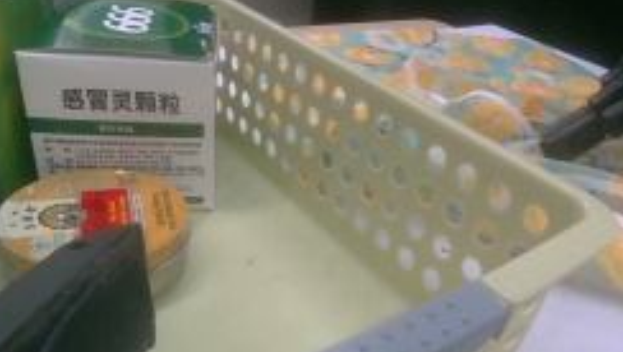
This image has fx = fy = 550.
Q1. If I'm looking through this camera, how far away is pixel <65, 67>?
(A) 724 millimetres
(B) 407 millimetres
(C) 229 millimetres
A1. (C) 229 millimetres

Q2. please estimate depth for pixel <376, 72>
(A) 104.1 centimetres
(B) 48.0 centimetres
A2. (B) 48.0 centimetres

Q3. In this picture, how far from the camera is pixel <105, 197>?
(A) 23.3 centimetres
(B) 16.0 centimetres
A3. (A) 23.3 centimetres

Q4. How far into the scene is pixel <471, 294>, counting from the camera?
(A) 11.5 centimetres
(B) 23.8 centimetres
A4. (A) 11.5 centimetres

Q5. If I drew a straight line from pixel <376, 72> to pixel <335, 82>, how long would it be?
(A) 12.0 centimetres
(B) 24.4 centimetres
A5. (B) 24.4 centimetres

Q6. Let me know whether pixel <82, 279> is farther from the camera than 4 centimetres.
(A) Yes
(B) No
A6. (A) Yes

